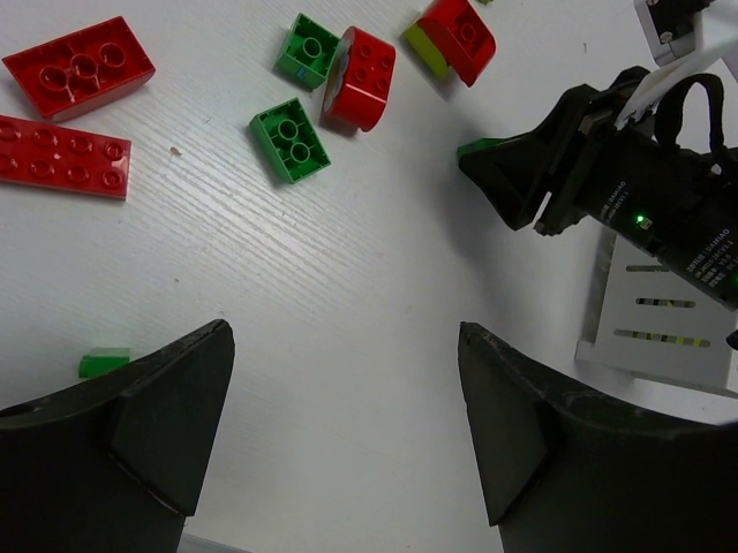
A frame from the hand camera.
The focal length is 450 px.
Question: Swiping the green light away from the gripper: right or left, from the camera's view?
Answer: right

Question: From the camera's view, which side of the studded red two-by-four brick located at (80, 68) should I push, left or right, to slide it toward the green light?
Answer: left

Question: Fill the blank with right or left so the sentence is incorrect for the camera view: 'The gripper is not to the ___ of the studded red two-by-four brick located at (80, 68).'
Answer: right

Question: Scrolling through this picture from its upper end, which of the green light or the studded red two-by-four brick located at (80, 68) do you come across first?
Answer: the studded red two-by-four brick

